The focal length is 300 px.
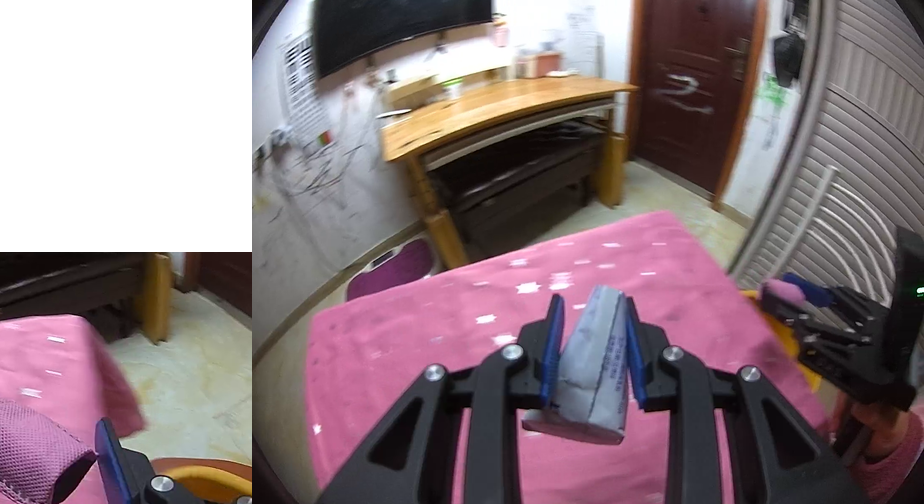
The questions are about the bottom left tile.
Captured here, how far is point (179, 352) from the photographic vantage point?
1484 millimetres

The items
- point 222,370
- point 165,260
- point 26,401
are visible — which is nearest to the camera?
point 26,401

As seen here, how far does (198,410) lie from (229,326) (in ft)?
2.286

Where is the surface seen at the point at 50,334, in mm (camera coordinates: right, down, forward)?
(-74, -43, 283)

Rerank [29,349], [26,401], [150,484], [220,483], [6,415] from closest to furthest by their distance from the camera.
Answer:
[150,484], [6,415], [26,401], [29,349], [220,483]

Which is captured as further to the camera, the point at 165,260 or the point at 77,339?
the point at 165,260

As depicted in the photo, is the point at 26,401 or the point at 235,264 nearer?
the point at 26,401

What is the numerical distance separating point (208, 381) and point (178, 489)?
1319mm

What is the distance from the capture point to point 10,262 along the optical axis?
3.589 feet

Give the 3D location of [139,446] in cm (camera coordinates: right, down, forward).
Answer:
(5.8, 25.0, 108.7)

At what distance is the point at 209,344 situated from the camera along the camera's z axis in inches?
60.98

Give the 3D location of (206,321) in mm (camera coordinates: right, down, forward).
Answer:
(494, -323, 1709)

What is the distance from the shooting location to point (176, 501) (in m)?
0.077

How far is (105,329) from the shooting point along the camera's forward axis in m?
1.585

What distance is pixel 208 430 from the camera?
1.153 metres

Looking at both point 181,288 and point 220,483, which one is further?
point 181,288

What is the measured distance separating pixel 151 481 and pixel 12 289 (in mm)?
1023

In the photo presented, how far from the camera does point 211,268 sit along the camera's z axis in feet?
5.806

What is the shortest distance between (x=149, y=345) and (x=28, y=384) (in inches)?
51.41

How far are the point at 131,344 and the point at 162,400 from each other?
38.5 cm

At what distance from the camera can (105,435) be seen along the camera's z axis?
111mm

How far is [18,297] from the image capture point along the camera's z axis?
0.991m

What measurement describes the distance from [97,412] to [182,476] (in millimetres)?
145
